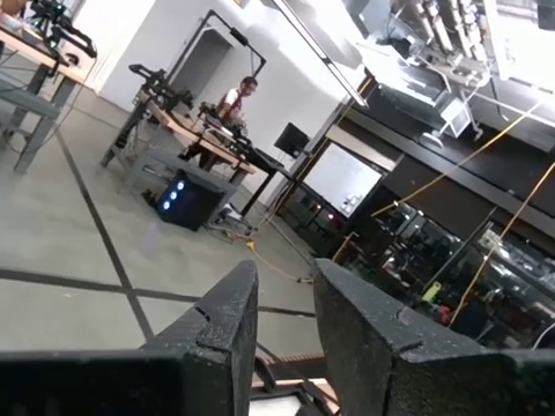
Which is closer to the camera if you compare the spot at pixel (228, 266) and the spot at pixel (429, 171)?
[A] the spot at pixel (228, 266)
[B] the spot at pixel (429, 171)
A
For this image, determine the depth of the spot at pixel (355, 193).
[A] 4.65 meters
[B] 3.15 meters
A
Estimate how far from the lens the spot at pixel (161, 131) is.
[A] 24.76 meters
[B] 12.61 meters
[C] 6.42 meters
[D] 3.27 meters
D
Calculate the distance from the spot at pixel (89, 252) to the spot at pixel (429, 171).
[A] 3.90 meters
[B] 5.53 meters
A
What is the range offset of the spot at pixel (408, 88) behind the spot at pixel (89, 252)?
[A] 2.37 meters
[B] 4.15 meters
[C] 1.35 meters
[D] 0.77 meters
A
Say the depth of the spot at pixel (43, 264).
[A] 1.85 meters
[B] 2.61 meters
A
Taking depth into account, what's the distance between the spot at pixel (355, 193) and the spot at pixel (408, 88)?
[A] 2.08 meters
[B] 1.39 meters
[C] 0.93 meters
[D] 3.11 meters
B
